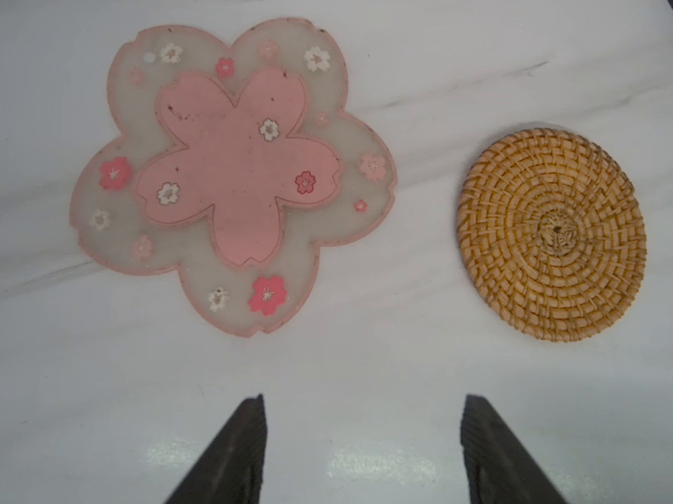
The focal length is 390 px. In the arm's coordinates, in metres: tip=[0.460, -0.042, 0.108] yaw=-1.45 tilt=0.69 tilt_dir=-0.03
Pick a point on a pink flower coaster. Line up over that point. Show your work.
Pink flower coaster: pixel (241, 175)
Where the gripper would land: (335, 359)
Gap right in the image ≈ -0.048 m
Gap up in the image ≈ 0.082 m
Image right, in the arm's axes = (cos(yaw), sin(yaw)) = (cos(-1.45), sin(-1.45)) = (0.121, -0.993)
Image up, in the arm's axes = (-sin(yaw), cos(yaw)) = (0.993, 0.121)
Move = gap right × image right + gap up × image up = -0.048 × (0.121, -0.993) + 0.082 × (0.993, 0.121) = (0.076, 0.058) m
New position = tip + move = (0.460, -0.042) + (0.076, 0.058) = (0.536, 0.016) m
Distance to move = √(0.076² + 0.058²) = 0.096 m
Lined up already (within 0.02 m)? 0.096 ≥ 0.02, so no
